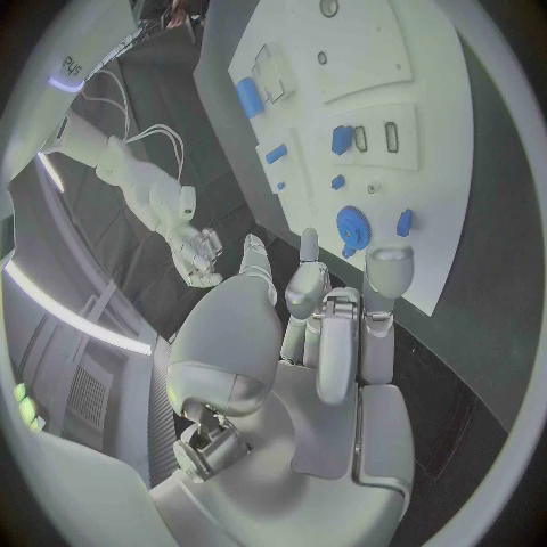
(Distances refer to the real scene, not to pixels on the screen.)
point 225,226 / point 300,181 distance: 1.01 meters
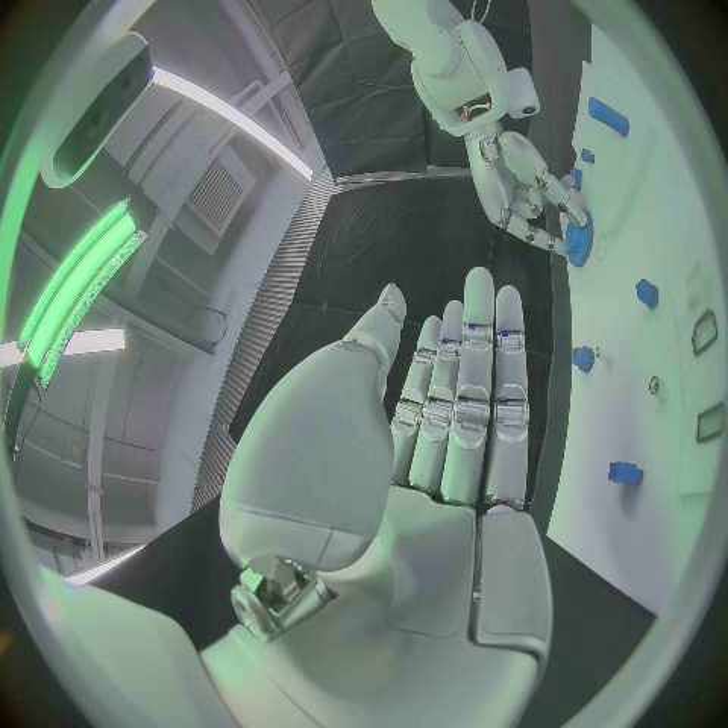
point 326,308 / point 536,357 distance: 0.93 meters
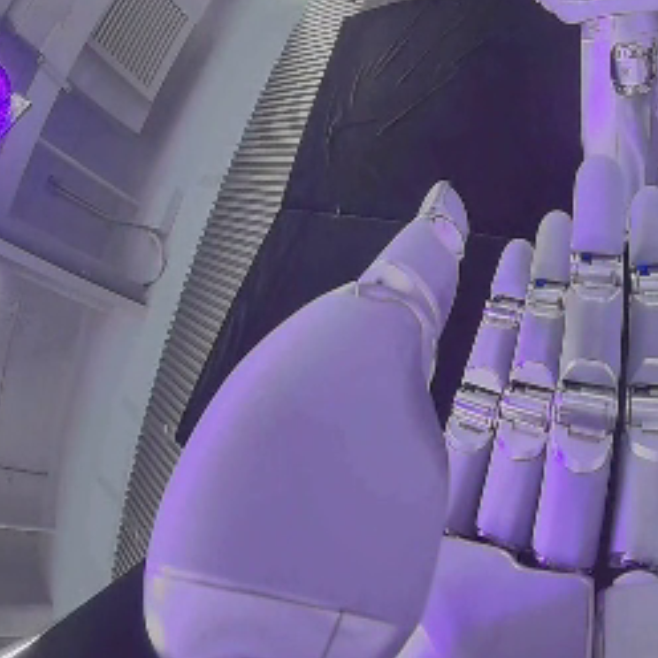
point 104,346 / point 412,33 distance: 1.82 meters
